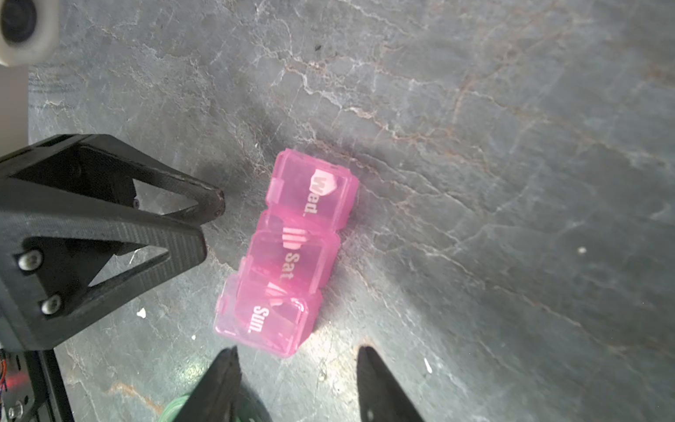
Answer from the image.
Judging from the image, how far is the surface at (526, 231) from the pink pillbox near (288, 260), in centimeters? 9.8 cm
Estimate how far from the lens the pink pillbox near (288, 260) is. Give it in centimeters. 13.8 cm
Please tell me the depth of the surface at (36, 296) as seen from the camera. Give it in centimeters. 10.1 cm
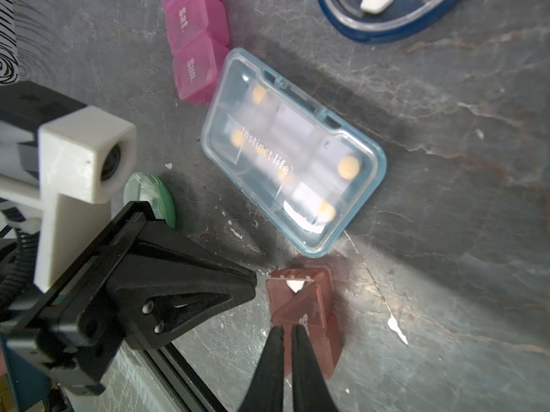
Judging from the image, how far is the small brown pillbox near (302, 299) from the blue-grey pillbox near (292, 167), in centimeters? 7.4 cm
Estimate how far from the lens the small brown pillbox near (302, 299) is. Give it in centimeters. 13.5 cm
Please tell me the depth of the pink pillbox near (196, 53) as seen from the camera. Give it in centimeters. 15.3 cm
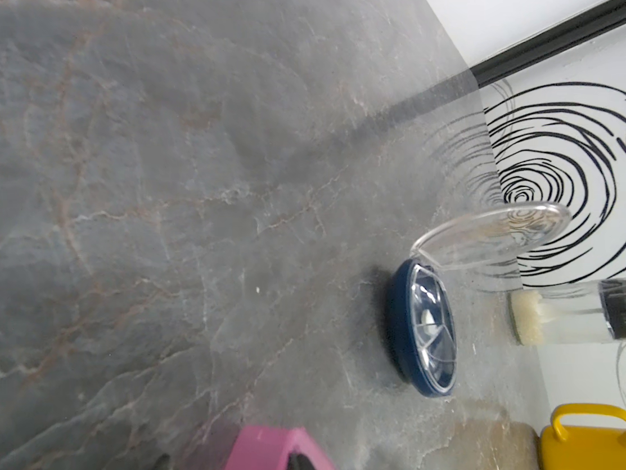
Judging from the image, how far is the dark round pillbox near (422, 326) from the surface at (334, 392), in centimeters? 7.9 cm
Estimate how far from the lens the dark round pillbox near (422, 326) is. Give it in centimeters. 22.3 cm
Please tell me the depth of the surface at (321, 113) as seen from the camera. Give it in centimeters. 21.1 cm
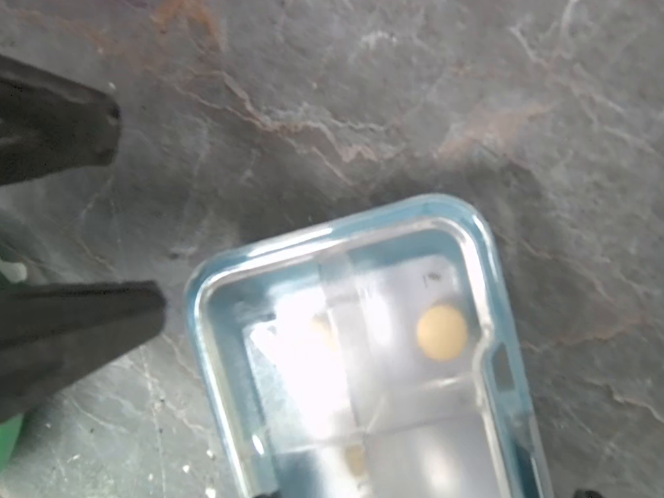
Judging from the image, how far is the blue-grey rectangular pillbox near (394, 413) from the surface at (239, 483), in centimeters? 3.9 cm
Estimate how far from the lens the surface at (372, 83) is. Give it in centimeters. 10.8 cm
Please tell me the depth of the blue-grey rectangular pillbox near (394, 413) as seen from the camera. Give it in centimeters. 10.8 cm
